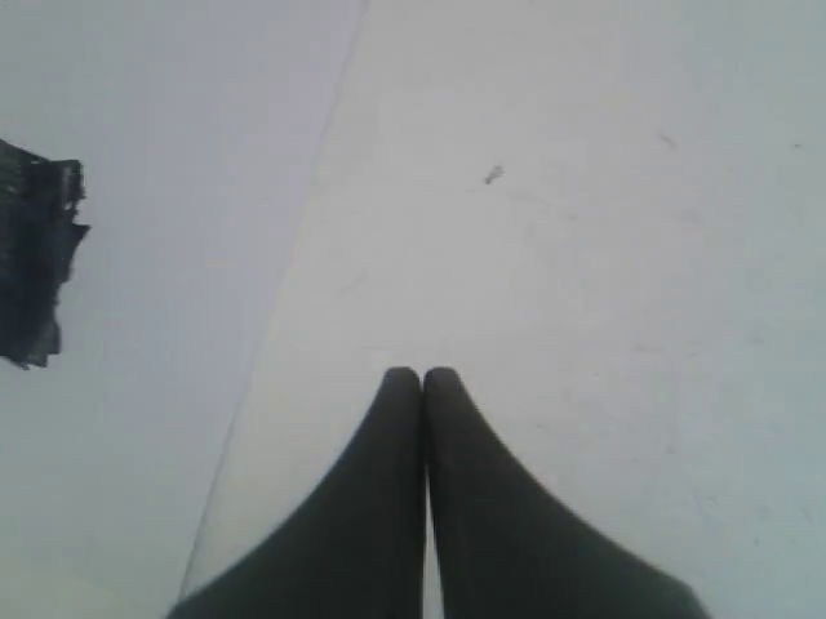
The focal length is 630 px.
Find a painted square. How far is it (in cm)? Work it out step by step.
Location: (32, 265)
Edges: (44, 157), (44, 366)
Apparent size = 366 − 157 = 209 px
Real size ≈ 8.1 cm
Distance = focal length × real size ÷ apparent size = 630 × 8.1 ÷ 209 = 24.4 cm
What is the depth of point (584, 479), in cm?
23.7
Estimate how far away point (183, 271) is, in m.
0.240
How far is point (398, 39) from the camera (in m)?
0.215
